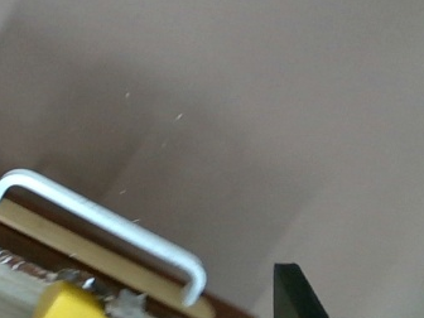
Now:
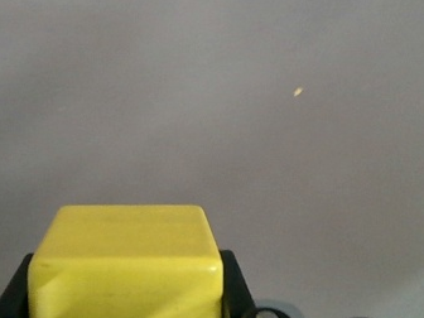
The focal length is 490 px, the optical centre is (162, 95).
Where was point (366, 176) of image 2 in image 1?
out of view
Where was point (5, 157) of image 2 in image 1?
out of view
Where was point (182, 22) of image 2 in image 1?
out of view
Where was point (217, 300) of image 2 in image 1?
moved
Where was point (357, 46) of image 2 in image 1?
out of view
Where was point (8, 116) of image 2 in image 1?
out of view
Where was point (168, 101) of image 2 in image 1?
out of view
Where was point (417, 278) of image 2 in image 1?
out of view
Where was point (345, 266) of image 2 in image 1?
out of view
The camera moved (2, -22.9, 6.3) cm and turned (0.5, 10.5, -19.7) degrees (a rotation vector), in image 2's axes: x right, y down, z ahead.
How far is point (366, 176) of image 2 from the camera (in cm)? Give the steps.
Match in image 1: out of view, so can't triangulate
Depth by eye ≈ 39.3 cm
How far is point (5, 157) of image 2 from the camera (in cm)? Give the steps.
Match in image 1: out of view, so can't triangulate
Depth by eye ≈ 34.6 cm
